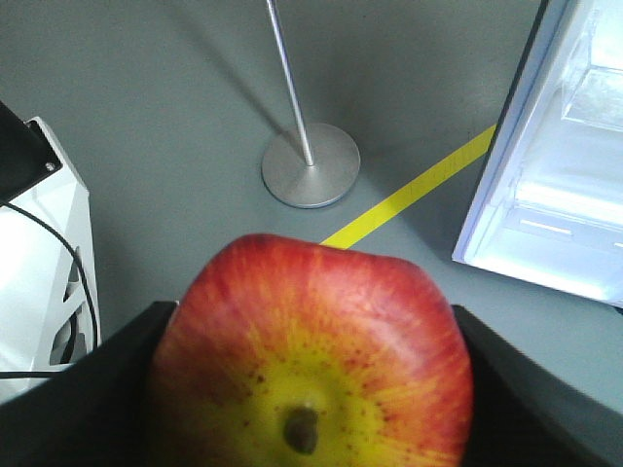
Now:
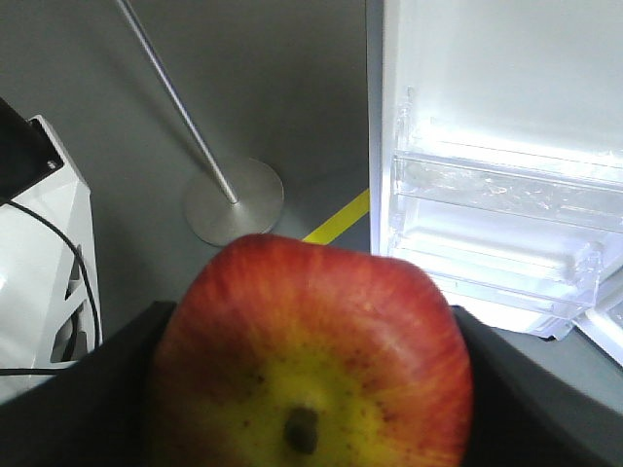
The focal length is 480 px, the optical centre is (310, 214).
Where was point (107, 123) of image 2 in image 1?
[184, 85]
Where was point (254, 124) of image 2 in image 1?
[329, 91]
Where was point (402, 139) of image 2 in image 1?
[576, 62]
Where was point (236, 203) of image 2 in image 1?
[312, 166]
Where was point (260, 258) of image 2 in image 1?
moved
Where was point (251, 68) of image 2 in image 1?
[326, 38]
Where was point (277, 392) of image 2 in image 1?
moved
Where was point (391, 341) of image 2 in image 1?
moved
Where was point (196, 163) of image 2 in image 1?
[271, 127]
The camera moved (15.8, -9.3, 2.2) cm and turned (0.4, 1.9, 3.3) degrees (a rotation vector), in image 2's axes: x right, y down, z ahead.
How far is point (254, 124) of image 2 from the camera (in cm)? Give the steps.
Match in image 1: (329, 91)
Lens distortion: small
Without the rotation = (329, 91) rotated by (-0.4, -1.9, -3.3) degrees = (306, 94)
Parallax in x = 306 - 254 = 52 px
Pixels from centre = 306 - 310 = -4 px
Depth = (focal length · move right - pixels from centre · move ahead) / parallax = (480 · 15.8 - (-4) · 2.2) / 52 = (7584 - (-8.8)) / 52 = 7592.8 / 52 = 146.0 cm
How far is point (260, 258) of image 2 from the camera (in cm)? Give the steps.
Match in image 1: it moved, so can't triangulate
Estimated depth ≈ 9.6 cm
